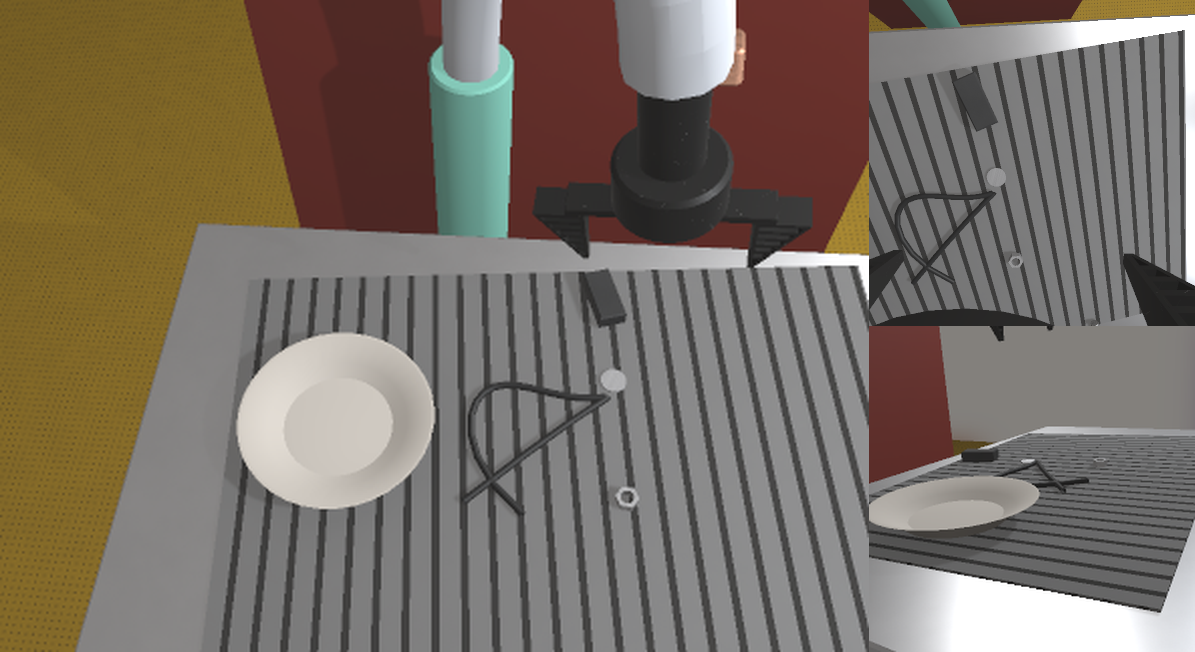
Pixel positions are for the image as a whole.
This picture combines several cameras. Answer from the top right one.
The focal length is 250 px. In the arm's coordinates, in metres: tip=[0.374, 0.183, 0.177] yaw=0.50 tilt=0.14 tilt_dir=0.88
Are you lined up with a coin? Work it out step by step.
Coin: at (996, 177)
Spot straight below the gripper: (1011, 176)
Gap right in the picture: about -0.017 m
Gap up in the picture: about -0.001 m
Picture right, in the arm's axes = (cos(yaw), sin(yaw)) = (cos(0.50), sin(0.50)) = (0.878, 0.479)
Picture up, in the arm's axes = (-sin(yaw), cos(yaw)) = (-0.479, 0.878)
Move = gap right * picture right + gap up * picture up = -0.017 * (0.878, 0.479) + (-0.001) * (-0.479, 0.878) = (-0.014, -0.009) m
Goal = tip + move = (0.374, 0.183) + (-0.014, -0.009) = (0.360, 0.174) m
Length of the move = sqrt((-0.014)^2 + (-0.009)^2) = 0.017 m
Lined up (within 0.02 m)? 0.017 < 0.02, so yes
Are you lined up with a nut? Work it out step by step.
Nut: at (1015, 263)
Spot straight below the gripper: (1011, 176)
Gap right in the picture: about 0.003 m
Gap up in the picture: about -0.114 m
Picture right, in the arm's axes = (cos(yaw), sin(yaw)) = (cos(0.50), sin(0.50)) = (0.878, 0.479)
Picture up, in the arm's axes = (-sin(yaw), cos(yaw)) = (-0.479, 0.878)
Move = gap right * picture right + gap up * picture up = 0.003 * (0.878, 0.479) + (-0.114) * (-0.479, 0.878) = (0.057, -0.099) m
Goal = tip + move = (0.374, 0.183) + (0.057, -0.099) = (0.431, 0.084) m
Length of the move = sqrt(0.057^2 + (-0.099)^2) = 0.114 m
Lined up (within 0.02 m)? 0.114 >= 0.02, so no
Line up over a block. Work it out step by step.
Block: at (975, 101)
Spot straight below the gripper: (1011, 176)
Gap right in the picture: about -0.034 m
Gap up in the picture: about 0.080 m
Picture right, in the arm's axes = (cos(yaw), sin(yaw)) = (cos(0.50), sin(0.50)) = (0.878, 0.479)
Picture up, in the arm's axes = (-sin(yaw), cos(yaw)) = (-0.479, 0.878)
Move = gap right * picture right + gap up * picture up = -0.034 * (0.878, 0.479) + 0.080 * (-0.479, 0.878) = (-0.068, 0.054) m
Goal = tip + move = (0.374, 0.183) + (-0.068, 0.054) = (0.306, 0.237) m
Length of the move = sqrt((-0.068)^2 + 0.054^2) = 0.087 m
Lined up before the move (within 0.02 m)? 0.087 >= 0.02, so no
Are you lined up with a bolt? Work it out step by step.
Bolt: at (1095, 325)
Spot straight below the gripper: (1011, 176)
Gap right in the picture: about 0.115 m
Gap up in the picture: about -0.218 m
Picture right, in the arm's axes = (cos(yaw), sin(yaw)) = (cos(0.50), sin(0.50)) = (0.878, 0.479)
Picture up, in the arm's axes = (-sin(yaw), cos(yaw)) = (-0.479, 0.878)
Move = gap right * picture right + gap up * picture up = 0.115 * (0.878, 0.479) + (-0.218) * (-0.479, 0.878) = (0.205, -0.136) m
Goal = tip + move = (0.374, 0.183) + (0.205, -0.136) = (0.579, 0.047) m
Length of the move = sqrt(0.205^2 + (-0.136)^2) = 0.246 m
Lined up (within 0.02 m)? 0.246 >= 0.02, so no
